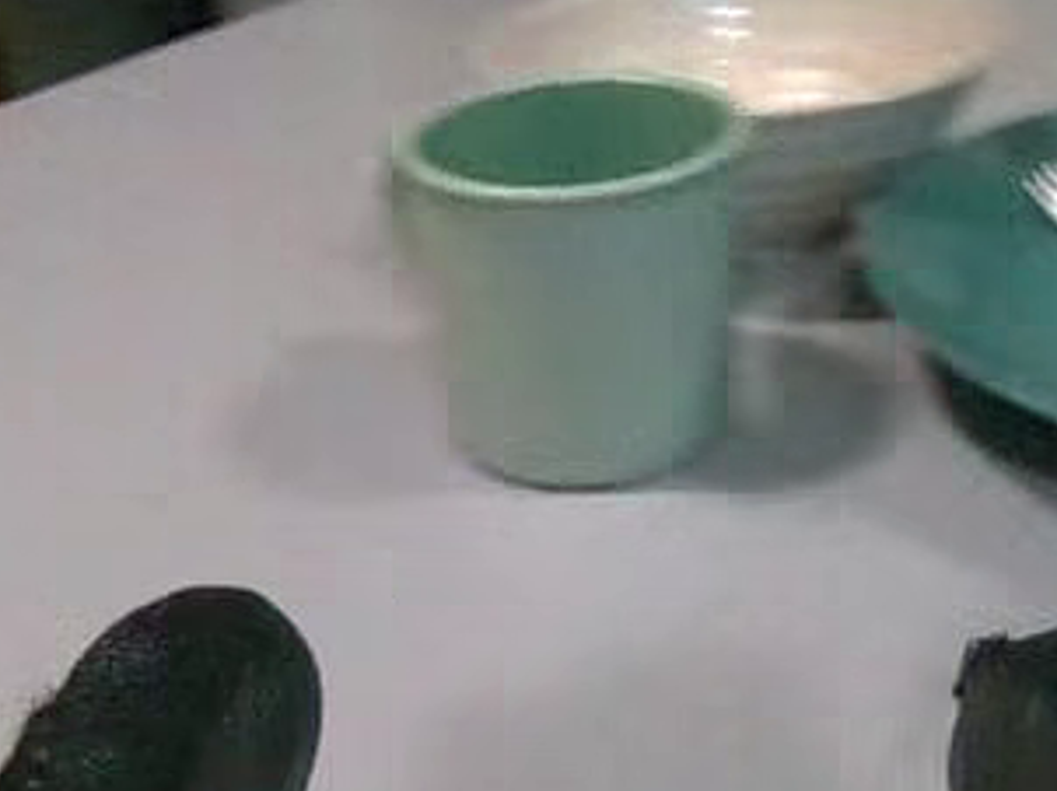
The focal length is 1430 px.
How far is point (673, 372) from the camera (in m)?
0.33
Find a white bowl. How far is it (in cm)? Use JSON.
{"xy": [848, 61], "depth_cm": 47.8}
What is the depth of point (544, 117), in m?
0.36
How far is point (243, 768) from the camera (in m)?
0.09
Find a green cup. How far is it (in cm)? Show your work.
Position in the image: (561, 208)
Opposite edges: (435, 281), (729, 281)
Span in the image = 729 - 435 = 294 px
True span ≈ 6.8 cm
Distance from the camera = focal length × true span / span in the image = 1430 × 6.8 / 294 = 33.1 cm
